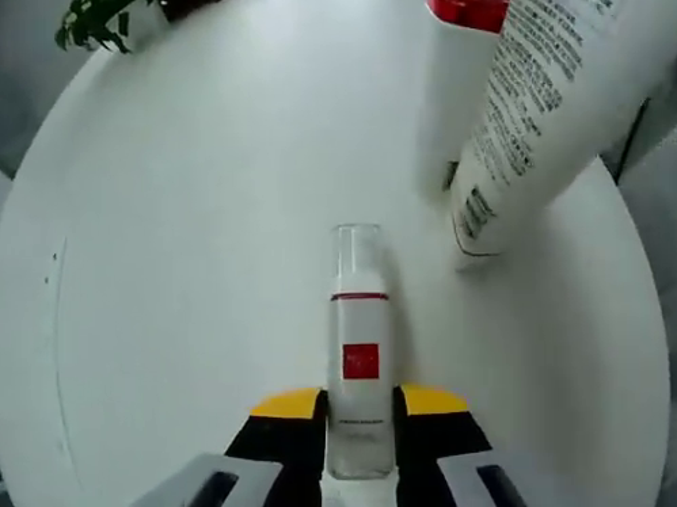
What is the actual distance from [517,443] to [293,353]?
14.6 cm

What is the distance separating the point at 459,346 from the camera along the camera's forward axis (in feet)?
0.469

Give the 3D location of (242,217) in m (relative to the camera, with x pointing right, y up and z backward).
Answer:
(-0.067, 0.025, -0.191)

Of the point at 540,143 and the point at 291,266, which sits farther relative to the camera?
the point at 291,266

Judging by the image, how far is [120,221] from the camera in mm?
214

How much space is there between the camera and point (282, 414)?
0.083 metres

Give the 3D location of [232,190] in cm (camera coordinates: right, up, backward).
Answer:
(-7.9, 4.7, -20.2)

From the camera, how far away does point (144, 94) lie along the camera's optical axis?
0.304 metres

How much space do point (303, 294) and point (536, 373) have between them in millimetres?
149

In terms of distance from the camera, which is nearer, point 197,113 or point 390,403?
point 390,403

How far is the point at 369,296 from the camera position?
0.405 feet

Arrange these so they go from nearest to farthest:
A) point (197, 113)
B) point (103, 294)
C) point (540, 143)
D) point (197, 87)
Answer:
1. point (540, 143)
2. point (103, 294)
3. point (197, 113)
4. point (197, 87)

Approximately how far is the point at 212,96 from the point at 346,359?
0.293 m

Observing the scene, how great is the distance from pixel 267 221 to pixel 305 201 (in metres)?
0.029

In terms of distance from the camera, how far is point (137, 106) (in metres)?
0.293

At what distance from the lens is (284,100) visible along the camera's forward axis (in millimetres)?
232

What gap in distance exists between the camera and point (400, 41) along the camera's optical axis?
25.1 centimetres

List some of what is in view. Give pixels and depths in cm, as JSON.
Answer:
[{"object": "tall white printed tube", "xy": [554, 82], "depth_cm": 4.3}, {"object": "small white bottle", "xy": [360, 353], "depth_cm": 11.2}, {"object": "red-collared pump bottle", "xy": [461, 27], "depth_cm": 6.3}, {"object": "round white table", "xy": [174, 273], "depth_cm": 18.4}]
